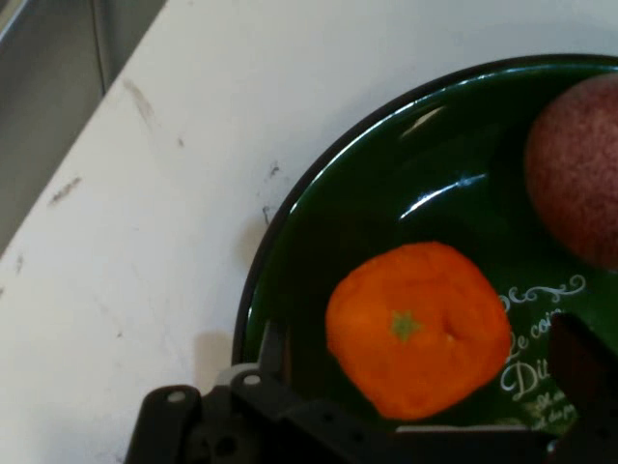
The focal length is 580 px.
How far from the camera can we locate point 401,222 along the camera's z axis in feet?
0.76

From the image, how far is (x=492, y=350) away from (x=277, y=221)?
90mm

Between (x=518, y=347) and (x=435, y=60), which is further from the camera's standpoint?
(x=435, y=60)

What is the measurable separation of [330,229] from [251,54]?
0.10 metres

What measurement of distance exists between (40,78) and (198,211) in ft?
1.05

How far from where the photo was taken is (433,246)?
0.644ft

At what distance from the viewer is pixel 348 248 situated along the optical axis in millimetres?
231

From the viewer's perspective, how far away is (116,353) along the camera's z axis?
0.837 feet

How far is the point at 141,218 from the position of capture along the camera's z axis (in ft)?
0.86

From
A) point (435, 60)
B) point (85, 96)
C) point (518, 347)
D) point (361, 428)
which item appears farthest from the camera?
point (85, 96)

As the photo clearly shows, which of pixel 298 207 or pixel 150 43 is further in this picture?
pixel 150 43

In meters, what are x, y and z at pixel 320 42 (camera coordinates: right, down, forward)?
(0.005, -0.085, 0.263)

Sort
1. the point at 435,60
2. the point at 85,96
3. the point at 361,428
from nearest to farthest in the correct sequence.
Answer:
the point at 361,428, the point at 435,60, the point at 85,96

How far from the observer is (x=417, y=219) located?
23.1 centimetres

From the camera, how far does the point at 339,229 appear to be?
0.23 meters

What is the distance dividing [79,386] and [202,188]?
10.1cm

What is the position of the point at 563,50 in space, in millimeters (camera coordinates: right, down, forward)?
(104, -74, 241)

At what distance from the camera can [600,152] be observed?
6.89 inches

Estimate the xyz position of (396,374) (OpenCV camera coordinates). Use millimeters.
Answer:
(27, 44, 180)

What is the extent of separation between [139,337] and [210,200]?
0.219 feet

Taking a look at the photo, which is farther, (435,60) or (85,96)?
(85,96)

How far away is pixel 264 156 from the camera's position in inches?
10.15

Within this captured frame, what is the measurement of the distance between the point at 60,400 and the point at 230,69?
0.17 meters
